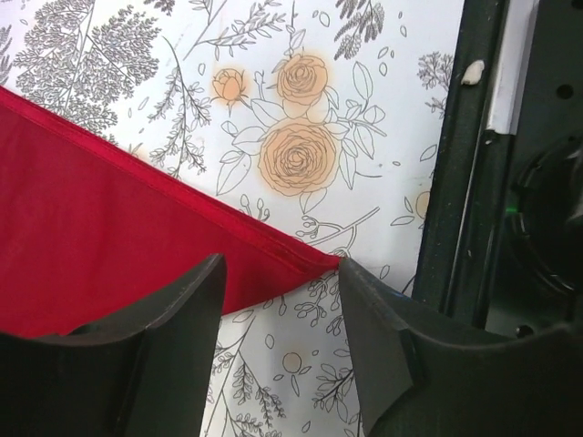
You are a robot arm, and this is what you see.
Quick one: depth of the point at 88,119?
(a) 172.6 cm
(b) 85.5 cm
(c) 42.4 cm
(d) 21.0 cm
d
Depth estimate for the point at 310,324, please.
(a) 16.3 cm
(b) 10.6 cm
a
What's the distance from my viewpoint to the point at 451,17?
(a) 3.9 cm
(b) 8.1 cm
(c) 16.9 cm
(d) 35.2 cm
c
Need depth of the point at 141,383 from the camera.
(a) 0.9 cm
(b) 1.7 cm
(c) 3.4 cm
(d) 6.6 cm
d
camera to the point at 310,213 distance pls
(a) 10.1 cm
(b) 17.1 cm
b
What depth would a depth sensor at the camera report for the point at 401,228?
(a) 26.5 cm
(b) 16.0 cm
b
